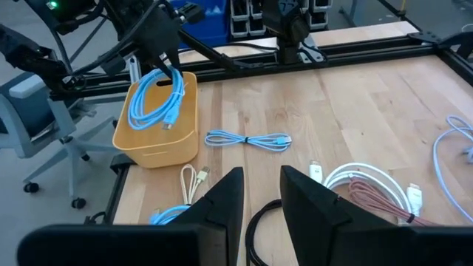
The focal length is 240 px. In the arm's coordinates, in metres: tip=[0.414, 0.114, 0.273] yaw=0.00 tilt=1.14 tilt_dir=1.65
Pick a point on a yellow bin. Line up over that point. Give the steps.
Yellow bin: pixel (156, 137)
Where the gripper would land: below the image
Error right in the image: about -0.228 m
Error up in the image: about 0.288 m
Image right, in the arm's axes = (cos(yaw), sin(yaw)) = (cos(0.00), sin(0.00)) = (1.000, 0.000)
Image up, in the arm's axes = (-sin(yaw), cos(yaw)) = (0.000, 1.000)
Move = error right * image right + error up * image up = -0.228 * (1.000, 0.000) + 0.288 * (0.000, 1.000) = (-0.228, 0.288) m
Target = tip + move = (0.414, 0.114) + (-0.228, 0.288) = (0.186, 0.402) m
Distance to move = sqrt((-0.228)^2 + 0.288^2) = 0.367 m
Lined up already (within 0.02 m)? 0.367 >= 0.02, so no
